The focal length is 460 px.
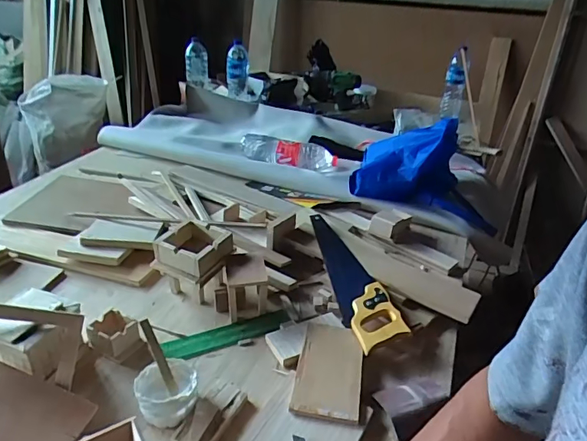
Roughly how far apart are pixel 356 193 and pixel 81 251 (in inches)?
28.09

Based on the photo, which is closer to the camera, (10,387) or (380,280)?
(10,387)

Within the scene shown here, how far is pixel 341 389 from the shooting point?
720 millimetres

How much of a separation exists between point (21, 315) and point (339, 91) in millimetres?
1633

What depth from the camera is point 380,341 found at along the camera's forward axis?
31.56 inches

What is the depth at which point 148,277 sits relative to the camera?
95.8 centimetres

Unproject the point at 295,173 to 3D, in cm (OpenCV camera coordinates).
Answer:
(0.5, -14.9, 145.4)

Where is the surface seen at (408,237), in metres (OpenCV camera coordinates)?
(0.289, 0.041, 1.160)

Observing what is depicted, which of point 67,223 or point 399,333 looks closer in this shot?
point 399,333

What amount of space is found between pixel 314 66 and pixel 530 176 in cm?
131.3

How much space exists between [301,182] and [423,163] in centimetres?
36.1

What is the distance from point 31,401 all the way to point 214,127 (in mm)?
1365

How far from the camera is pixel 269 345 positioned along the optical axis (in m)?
0.82

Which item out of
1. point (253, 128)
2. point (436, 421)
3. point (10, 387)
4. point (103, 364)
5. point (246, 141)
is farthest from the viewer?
point (253, 128)

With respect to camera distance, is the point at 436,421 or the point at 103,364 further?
the point at 103,364

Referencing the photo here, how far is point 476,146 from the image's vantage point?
70.21 inches

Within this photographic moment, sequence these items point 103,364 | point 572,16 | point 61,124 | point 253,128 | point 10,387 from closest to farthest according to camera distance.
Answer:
point 10,387 → point 103,364 → point 253,128 → point 572,16 → point 61,124

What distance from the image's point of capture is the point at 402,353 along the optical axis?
0.83 metres

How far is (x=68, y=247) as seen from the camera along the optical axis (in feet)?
3.31

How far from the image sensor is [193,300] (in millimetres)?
935

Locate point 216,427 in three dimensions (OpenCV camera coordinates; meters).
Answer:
(-0.111, 0.297, 0.663)

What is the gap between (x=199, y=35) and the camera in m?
1.84

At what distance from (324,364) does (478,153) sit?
1231 millimetres
